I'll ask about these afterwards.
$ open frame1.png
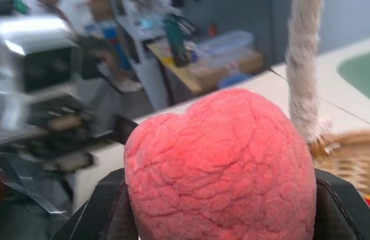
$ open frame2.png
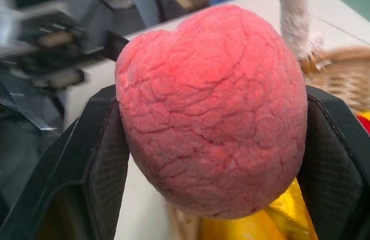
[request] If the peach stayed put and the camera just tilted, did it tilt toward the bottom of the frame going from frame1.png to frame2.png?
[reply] yes
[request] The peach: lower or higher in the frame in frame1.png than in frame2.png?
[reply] lower
